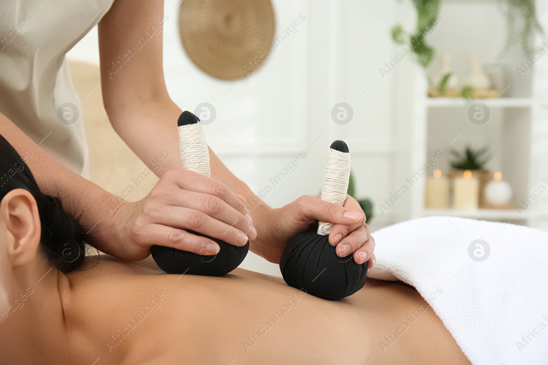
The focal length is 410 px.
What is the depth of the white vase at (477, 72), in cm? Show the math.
Edges: (476, 52), (476, 89)
Real size ~ 19.8 cm
Apparent size = 89 - 52 = 37 px
Distance = focal length * real size / apparent size = 410 * 19.8 / 37 = 219.4 cm
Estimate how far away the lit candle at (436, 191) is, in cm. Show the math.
Edges: (437, 168), (437, 208)
Real size ~ 21.8 cm
Apparent size = 208 - 168 = 40 px
Distance = focal length * real size / apparent size = 410 * 21.8 / 40 = 223.4 cm
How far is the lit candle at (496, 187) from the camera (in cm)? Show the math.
Edges: (498, 171), (498, 206)
Real size ~ 18.9 cm
Apparent size = 206 - 171 = 35 px
Distance = focal length * real size / apparent size = 410 * 18.9 / 35 = 221.4 cm
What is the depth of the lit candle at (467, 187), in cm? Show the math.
Edges: (466, 170), (466, 210)
Real size ~ 21.4 cm
Apparent size = 210 - 170 = 40 px
Distance = focal length * real size / apparent size = 410 * 21.4 / 40 = 219.3 cm
